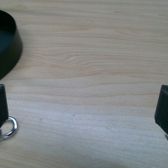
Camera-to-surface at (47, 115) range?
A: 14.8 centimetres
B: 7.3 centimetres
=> A
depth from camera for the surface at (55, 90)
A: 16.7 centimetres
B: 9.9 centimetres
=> A
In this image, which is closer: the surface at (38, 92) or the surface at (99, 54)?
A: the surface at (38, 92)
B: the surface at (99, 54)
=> A
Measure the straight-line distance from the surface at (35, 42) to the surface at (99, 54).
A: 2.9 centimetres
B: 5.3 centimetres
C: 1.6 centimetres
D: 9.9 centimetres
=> D
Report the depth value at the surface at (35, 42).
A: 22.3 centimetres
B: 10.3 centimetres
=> A
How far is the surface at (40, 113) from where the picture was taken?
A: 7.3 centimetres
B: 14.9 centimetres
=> B
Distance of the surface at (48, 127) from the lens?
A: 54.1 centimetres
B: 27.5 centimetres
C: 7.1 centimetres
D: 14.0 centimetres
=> D
